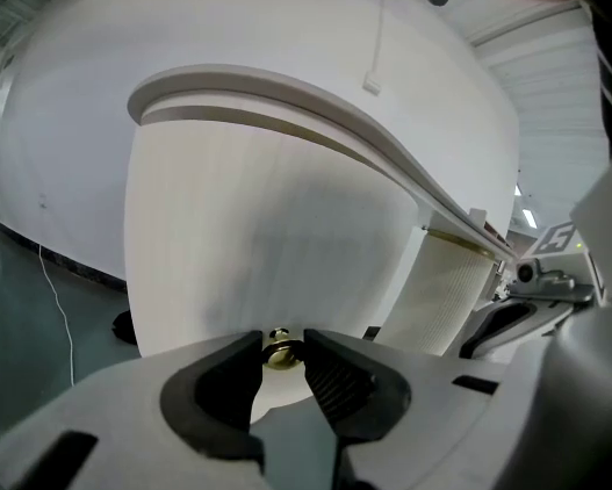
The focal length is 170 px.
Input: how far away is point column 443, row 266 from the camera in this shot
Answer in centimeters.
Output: 56.0
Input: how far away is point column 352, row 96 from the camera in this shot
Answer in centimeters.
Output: 67.8
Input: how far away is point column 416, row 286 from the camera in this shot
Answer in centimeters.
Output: 63.9
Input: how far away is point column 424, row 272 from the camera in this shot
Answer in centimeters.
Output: 62.0
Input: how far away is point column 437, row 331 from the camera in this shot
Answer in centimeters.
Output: 53.6
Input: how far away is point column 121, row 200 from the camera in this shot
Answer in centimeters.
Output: 53.5
